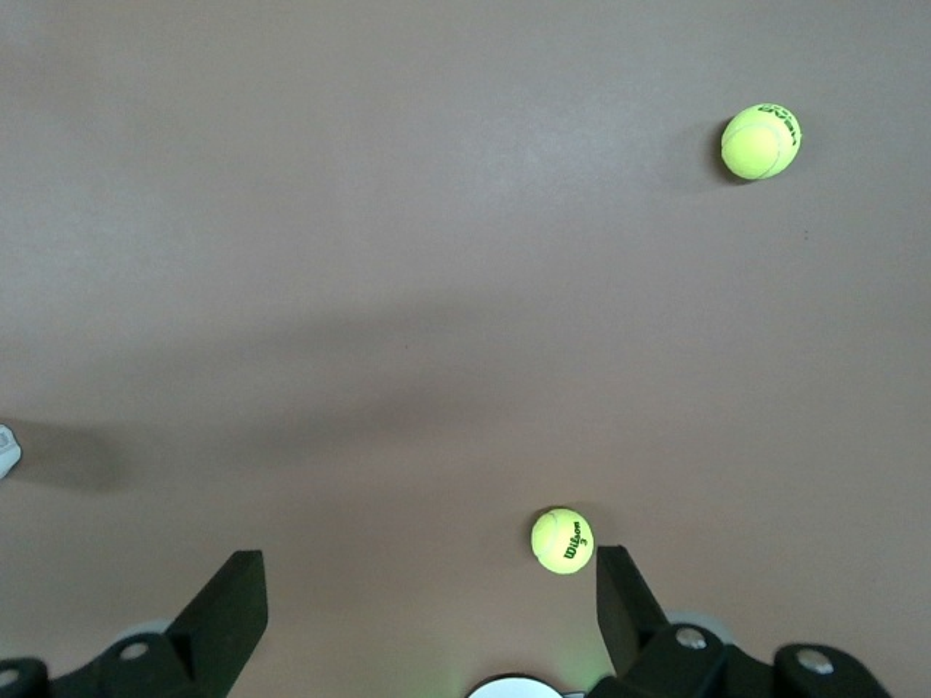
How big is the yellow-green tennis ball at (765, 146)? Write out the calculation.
Actual size: about 6.6 cm
Opposite edges: (735, 116), (786, 167)
Apparent size = sqrt((786 - 735)^2 + (167 - 116)^2) = 72 px
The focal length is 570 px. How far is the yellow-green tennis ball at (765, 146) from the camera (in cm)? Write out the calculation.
Distance from the camera = focal length * actual size / apparent size = 570 * 6.6 / 72 = 52.2 cm
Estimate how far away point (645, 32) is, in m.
0.54
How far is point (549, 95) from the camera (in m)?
0.55
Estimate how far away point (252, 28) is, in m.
0.54
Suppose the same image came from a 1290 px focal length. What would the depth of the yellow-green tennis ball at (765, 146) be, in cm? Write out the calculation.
Distance from the camera = focal length * actual size / apparent size = 1290 * 6.6 / 72 = 118.2 cm
